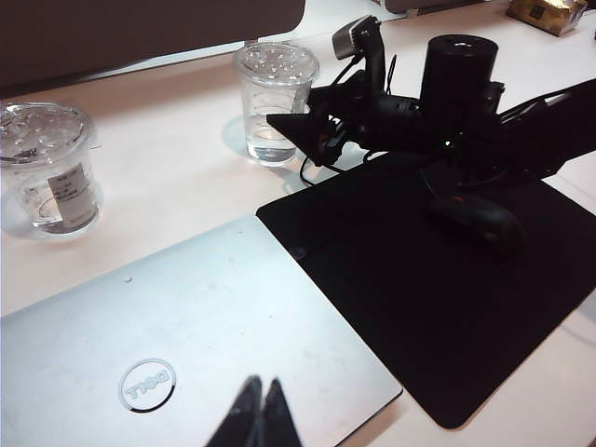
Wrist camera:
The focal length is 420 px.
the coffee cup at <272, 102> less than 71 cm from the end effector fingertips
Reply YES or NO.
YES

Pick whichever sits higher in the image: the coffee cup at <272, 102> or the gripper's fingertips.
the coffee cup at <272, 102>

